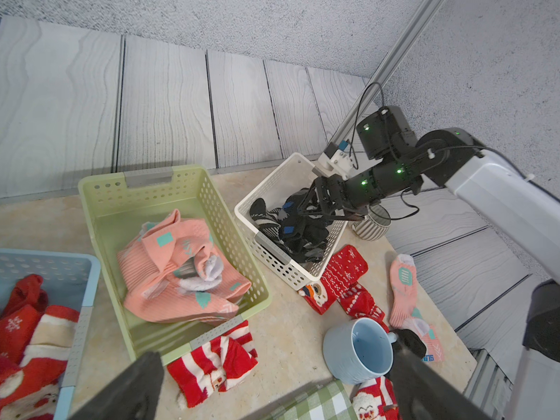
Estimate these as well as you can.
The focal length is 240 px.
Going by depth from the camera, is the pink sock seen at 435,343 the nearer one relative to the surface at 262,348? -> No
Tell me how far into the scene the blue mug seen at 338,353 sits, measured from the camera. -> About 41.9 centimetres from the camera.
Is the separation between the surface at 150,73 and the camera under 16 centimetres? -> No
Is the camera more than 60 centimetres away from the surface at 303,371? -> No
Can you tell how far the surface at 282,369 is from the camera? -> Close to 40.5 centimetres.
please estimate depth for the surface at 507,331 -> I'd say 63.1 centimetres.
